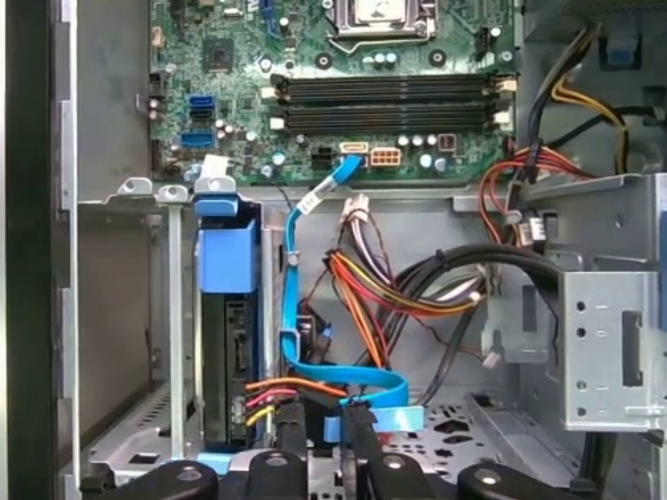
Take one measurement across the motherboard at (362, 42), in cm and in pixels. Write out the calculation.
Actual size ≈ 24.5 cm
Edge pixels: (151, 42), (513, 42)
Apparent size = 513 − 151 = 362 px
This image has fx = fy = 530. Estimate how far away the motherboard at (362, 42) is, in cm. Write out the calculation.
Depth = focal length × actual size ÷ apparent size = 530 × 24.5 ÷ 362 = 35.9 cm
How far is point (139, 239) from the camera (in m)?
0.357
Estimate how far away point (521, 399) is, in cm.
34.4
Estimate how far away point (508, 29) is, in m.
0.345
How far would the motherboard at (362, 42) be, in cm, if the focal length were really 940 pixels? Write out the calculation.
Depth = focal length × actual size ÷ apparent size = 940 × 24.5 ÷ 362 = 63.6 cm
